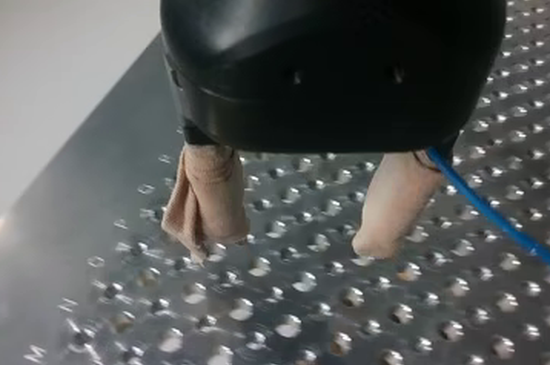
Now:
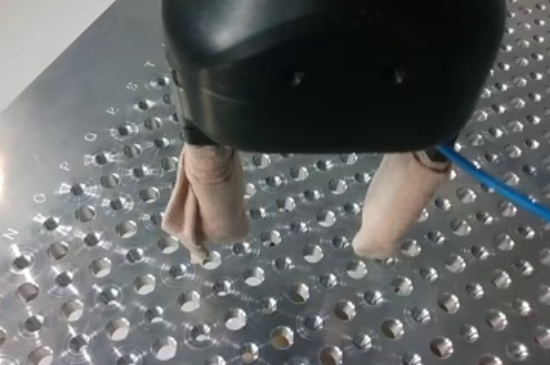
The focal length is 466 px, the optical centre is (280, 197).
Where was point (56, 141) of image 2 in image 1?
[108, 196]
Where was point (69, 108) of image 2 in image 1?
[119, 157]
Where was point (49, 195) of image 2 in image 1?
[108, 258]
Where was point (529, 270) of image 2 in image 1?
out of view
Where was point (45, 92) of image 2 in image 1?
[91, 141]
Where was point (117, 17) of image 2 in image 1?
[158, 54]
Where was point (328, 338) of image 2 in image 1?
out of view
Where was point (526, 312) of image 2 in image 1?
out of view
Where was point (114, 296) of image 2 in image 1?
out of view
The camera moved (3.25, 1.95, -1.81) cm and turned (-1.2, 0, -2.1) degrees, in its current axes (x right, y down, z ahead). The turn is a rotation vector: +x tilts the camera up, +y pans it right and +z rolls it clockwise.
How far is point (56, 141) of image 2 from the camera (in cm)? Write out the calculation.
Same point in image 1: (108, 196)
Lens distortion: small
With the camera's turn undone = (108, 196) rotated by (1.2, 0, 2.1) degrees = (108, 180)
Disparity in x = 108 − 56 = 52 px
Pixels from centre = 108 − 280 = -172 px
Depth = (focal length × move right − pixels from centre × move ahead) ÷ disparity = (466 × 3.25 − (-172) × (-1.81)) ÷ 52 = (1514.5 − 311.32) ÷ 52 = 1203.18 ÷ 52 = 23.1 cm
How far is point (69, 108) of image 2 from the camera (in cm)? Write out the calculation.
Same point in image 1: (119, 157)
Lens distortion: small
With the camera's turn undone = (119, 157) rotated by (1.2, 0, 2.1) degrees = (120, 141)
Disparity in x = 120 − 69 = 51 px
Pixels from centre = 120 − 280 = -160 px
Depth = (focal length × move right − pixels from centre × move ahead) ÷ disparity = (466 × 3.25 − (-160) × (-1.81)) ÷ 51 = (1514.5 − 289.6) ÷ 51 = 1224.9 ÷ 51 = 24.0 cm
